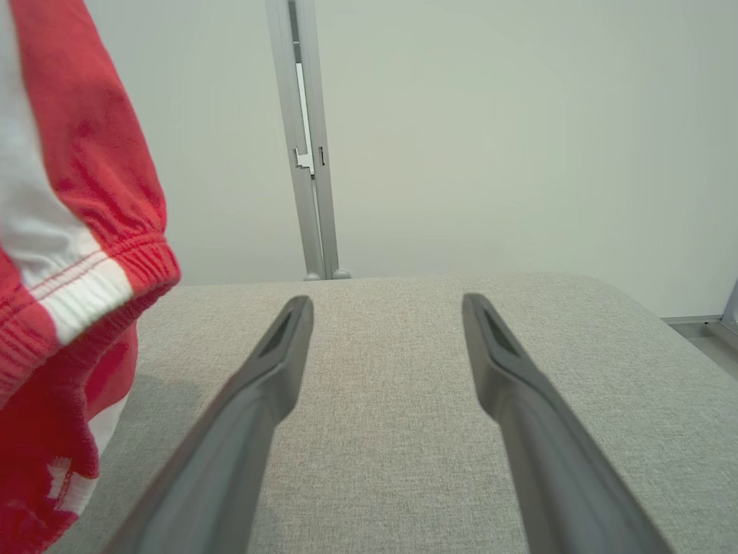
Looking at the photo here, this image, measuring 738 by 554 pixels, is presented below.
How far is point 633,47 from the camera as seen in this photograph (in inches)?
22.52

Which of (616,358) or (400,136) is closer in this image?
(616,358)

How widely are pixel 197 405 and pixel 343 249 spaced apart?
0.48 meters

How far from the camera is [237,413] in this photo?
7.2 centimetres

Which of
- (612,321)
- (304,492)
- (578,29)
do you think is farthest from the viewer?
(578,29)

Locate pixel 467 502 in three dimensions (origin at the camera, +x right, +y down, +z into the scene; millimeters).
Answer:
(55, 127, 210)

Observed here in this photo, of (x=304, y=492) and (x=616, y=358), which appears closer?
(x=304, y=492)

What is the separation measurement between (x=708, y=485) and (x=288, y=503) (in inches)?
9.64

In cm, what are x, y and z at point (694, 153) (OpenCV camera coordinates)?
(59.1, -22.4, 65.6)

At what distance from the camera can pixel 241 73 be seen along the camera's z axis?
1.912 feet

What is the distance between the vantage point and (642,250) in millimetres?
744

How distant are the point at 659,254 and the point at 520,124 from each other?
1.371ft

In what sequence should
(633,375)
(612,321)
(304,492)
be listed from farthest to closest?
(612,321)
(633,375)
(304,492)

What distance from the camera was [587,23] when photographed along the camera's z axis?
55.7 centimetres

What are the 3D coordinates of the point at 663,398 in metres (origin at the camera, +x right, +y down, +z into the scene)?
(0.219, 0.090, 0.272)

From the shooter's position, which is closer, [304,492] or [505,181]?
[304,492]

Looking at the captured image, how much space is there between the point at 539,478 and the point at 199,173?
69.7cm

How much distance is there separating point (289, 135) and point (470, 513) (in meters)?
0.59

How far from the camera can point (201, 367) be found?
313 mm

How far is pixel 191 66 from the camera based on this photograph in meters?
0.57

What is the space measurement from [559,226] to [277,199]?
53.0 cm

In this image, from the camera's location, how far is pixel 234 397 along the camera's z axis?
0.07m

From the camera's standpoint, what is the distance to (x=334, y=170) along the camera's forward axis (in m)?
0.66
